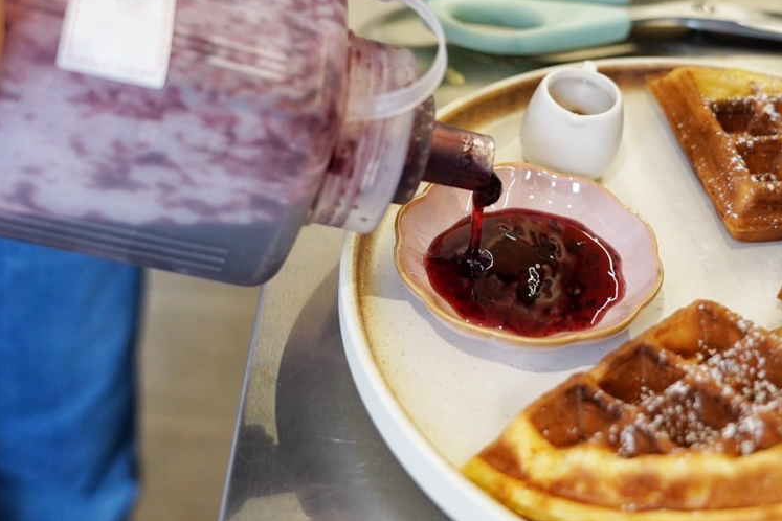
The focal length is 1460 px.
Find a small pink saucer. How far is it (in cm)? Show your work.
Pixel: (549, 202)
Endpoints: (396, 234), (657, 255)
Size in the image = sqrt((657 - 396)**2 + (255 - 234)**2) = 262 px
Real size ~ 9.0 cm
Distance = focal length * real size / size in the image = 1460 * 9.0 / 262 = 50.2 cm
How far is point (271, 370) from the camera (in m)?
0.477
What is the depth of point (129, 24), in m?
0.367
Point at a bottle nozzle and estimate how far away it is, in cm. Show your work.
Pixel: (464, 162)
Endpoints: (431, 134), (500, 195)
Size in the image = sqrt((500 - 431)**2 + (195 - 134)**2) = 92 px
Real size ~ 2.8 cm
Distance = focal length * real size / size in the image = 1460 * 2.8 / 92 = 44.4 cm
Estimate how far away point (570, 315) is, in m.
0.478
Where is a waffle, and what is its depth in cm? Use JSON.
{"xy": [712, 437], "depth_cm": 42.0}
